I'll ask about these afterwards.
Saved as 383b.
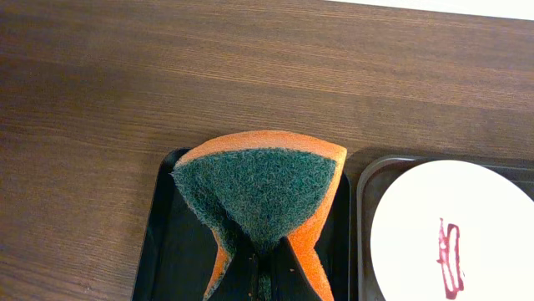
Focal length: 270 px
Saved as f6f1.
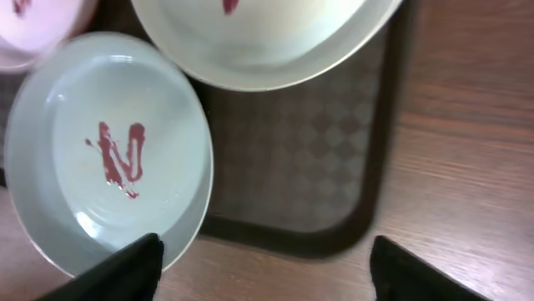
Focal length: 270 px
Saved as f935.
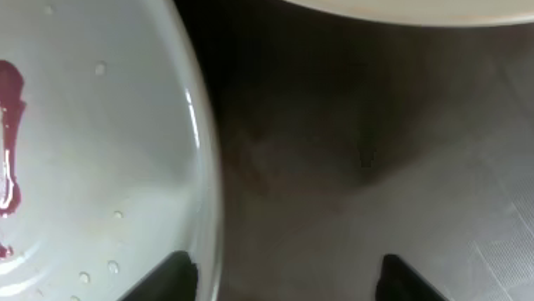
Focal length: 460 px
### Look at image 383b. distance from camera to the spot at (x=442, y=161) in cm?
Approximately 28.9 centimetres.

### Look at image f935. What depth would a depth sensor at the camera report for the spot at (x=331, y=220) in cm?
It's roughly 12.3 centimetres from the lens.

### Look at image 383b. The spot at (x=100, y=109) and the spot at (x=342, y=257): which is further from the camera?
Looks like the spot at (x=100, y=109).

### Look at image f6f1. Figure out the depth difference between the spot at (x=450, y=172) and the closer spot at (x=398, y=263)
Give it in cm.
I'd say 9.5 centimetres.

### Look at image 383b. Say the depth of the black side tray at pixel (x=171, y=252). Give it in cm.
I'd say 28.1 centimetres.

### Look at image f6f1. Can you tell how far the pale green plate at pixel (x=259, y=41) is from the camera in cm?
The depth is 18.6 centimetres.

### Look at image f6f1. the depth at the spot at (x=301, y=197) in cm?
Depth: 19.5 centimetres.

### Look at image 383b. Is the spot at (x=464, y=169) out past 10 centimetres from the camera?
Yep.

